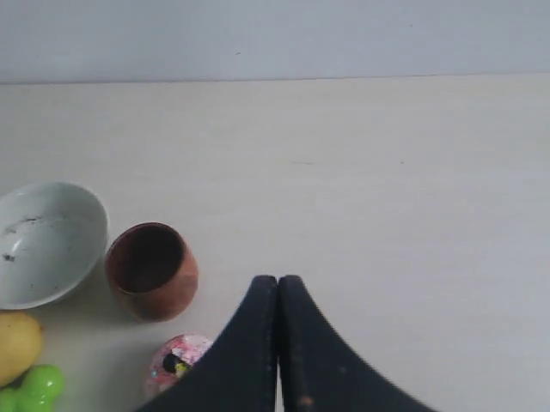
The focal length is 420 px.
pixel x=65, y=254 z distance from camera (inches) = 16.7
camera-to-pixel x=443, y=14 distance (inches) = 19.4
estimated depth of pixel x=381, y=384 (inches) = 2.7
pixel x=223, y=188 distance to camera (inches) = 19.2
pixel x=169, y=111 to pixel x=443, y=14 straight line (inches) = 13.8
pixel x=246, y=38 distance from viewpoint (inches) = 20.1
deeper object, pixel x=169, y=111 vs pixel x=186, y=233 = pixel x=169, y=111
